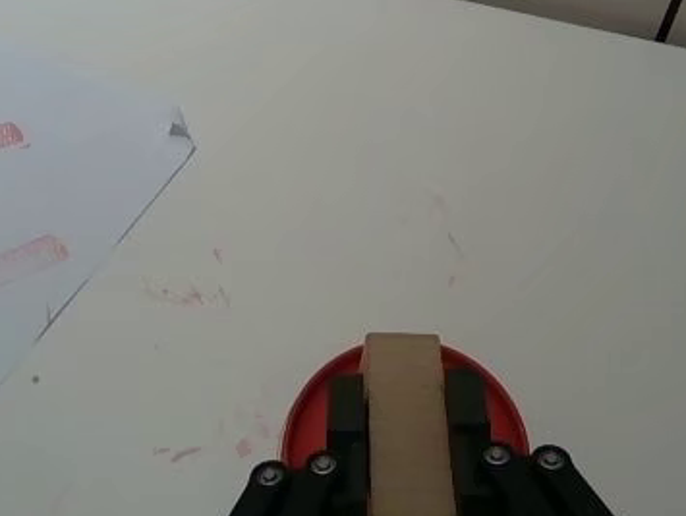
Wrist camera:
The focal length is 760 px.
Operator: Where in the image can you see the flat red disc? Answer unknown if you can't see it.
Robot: (x=310, y=408)
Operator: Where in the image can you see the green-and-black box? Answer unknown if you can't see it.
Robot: unknown
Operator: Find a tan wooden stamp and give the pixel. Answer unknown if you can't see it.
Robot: (x=400, y=462)
